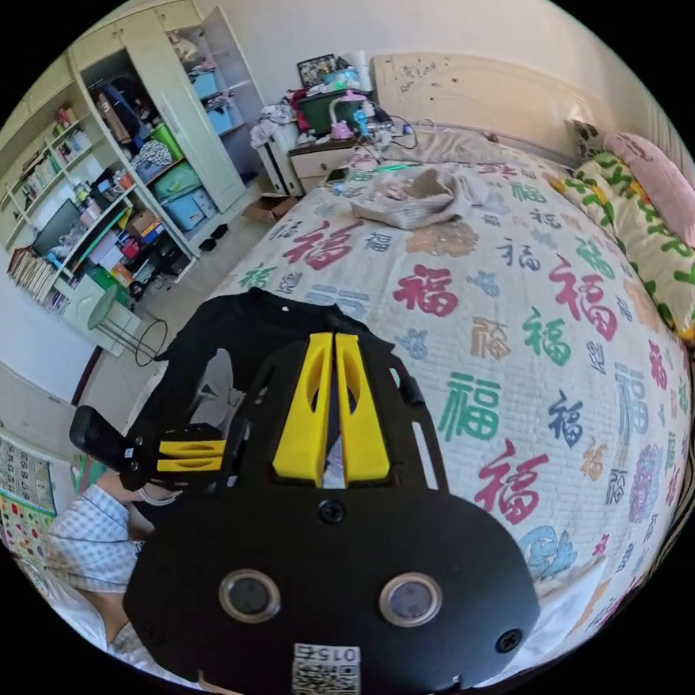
Q: Along the viewing direction, how far away is the spot at pixel (282, 406) in inches? Round it. Don't use digits.
A: Three inches.
Q: How far does the spot at pixel (469, 370) lie from the point of view of this shot in inches? Round it. Don't use digits.
A: Twelve inches.
Q: What is the Euclidean distance between the spot at pixel (451, 436) and the spot at pixel (469, 370) in inches? Round it. Don't use digits.
A: Four inches.
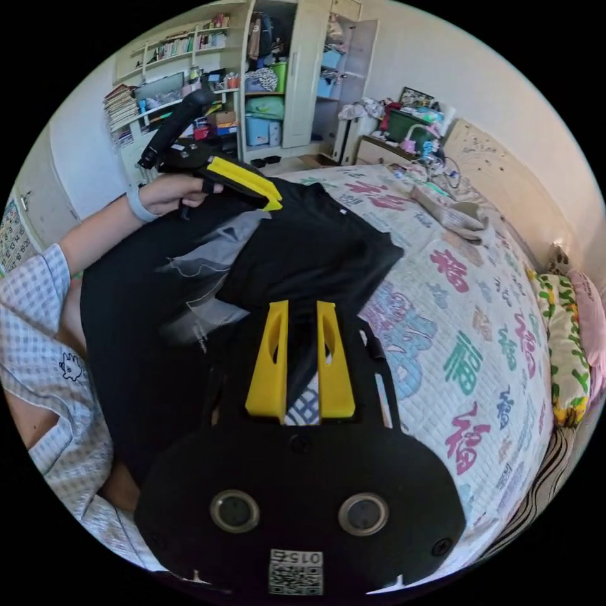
Q: Along the viewing direction, how far away is the spot at pixel (292, 383) in inches? Round it. Don't use digits.
A: Seven inches.
Q: How far does the spot at pixel (152, 235) lie from the point of view of this shot in inches? Round it. Don't use digits.
A: Ten inches.
Q: What is the Euclidean distance between the spot at pixel (426, 325) and the spot at pixel (382, 212) in inches? Round it. Don't use digits.
A: Twelve inches.
